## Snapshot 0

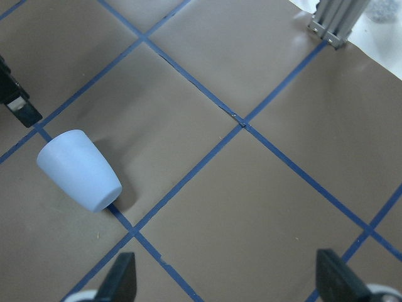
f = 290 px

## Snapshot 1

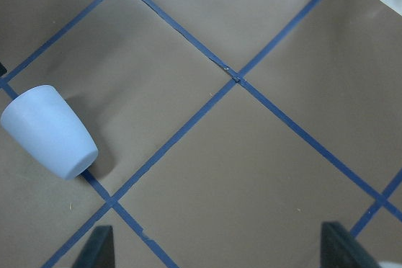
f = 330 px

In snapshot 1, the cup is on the left.
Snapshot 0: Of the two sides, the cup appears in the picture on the left.
